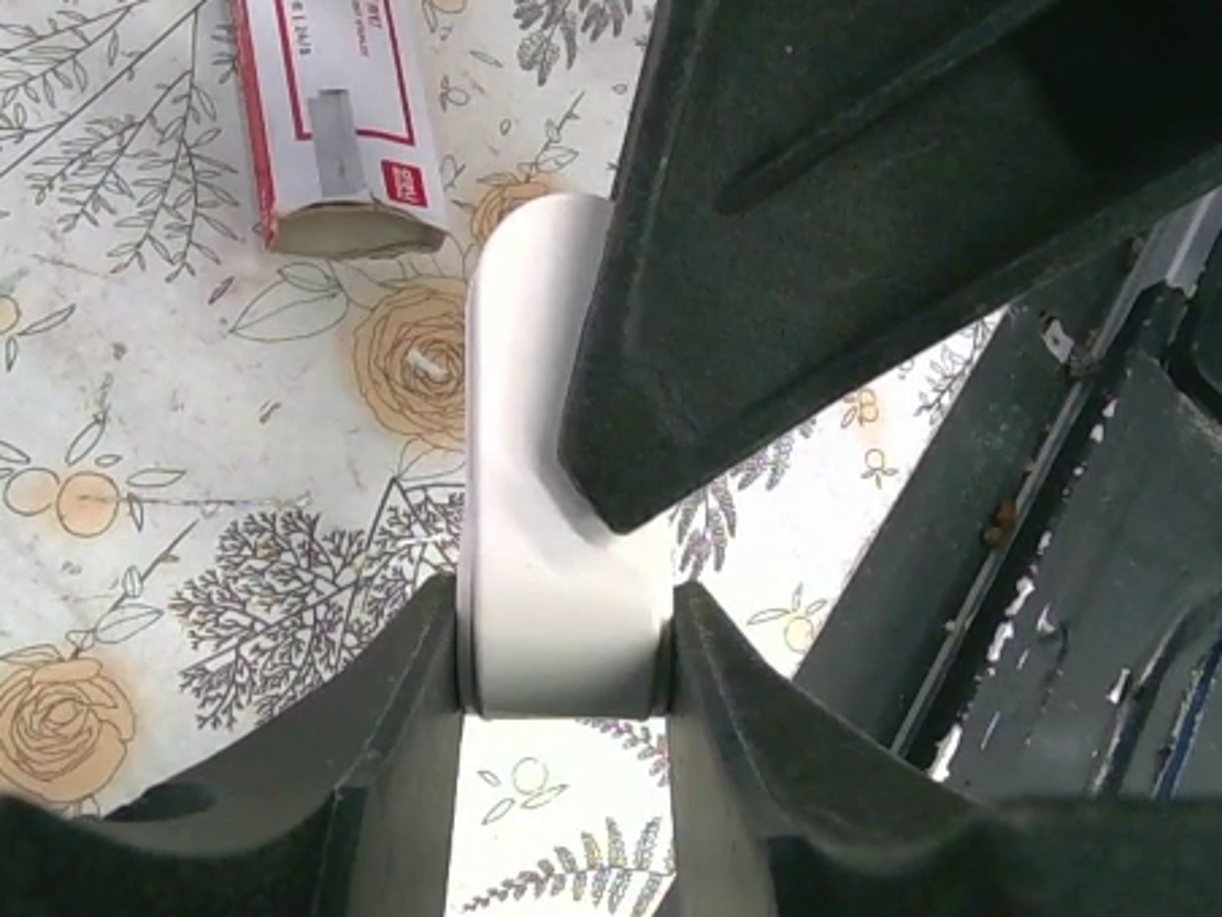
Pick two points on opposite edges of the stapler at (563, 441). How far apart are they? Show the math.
Physical size ≈ 5.7 cm
Opposite edges: (563, 196), (563, 718)
Apparent size = 718 - 196 = 522 px
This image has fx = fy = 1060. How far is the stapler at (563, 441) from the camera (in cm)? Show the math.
Depth = focal length · physical size / apparent size = 1060 · 5.7 / 522 = 11.6 cm
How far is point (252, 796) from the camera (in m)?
0.068
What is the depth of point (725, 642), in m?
0.116
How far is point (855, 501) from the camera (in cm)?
26.4
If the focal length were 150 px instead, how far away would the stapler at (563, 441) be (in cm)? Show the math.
Depth = focal length · physical size / apparent size = 150 · 5.7 / 522 = 1.6 cm
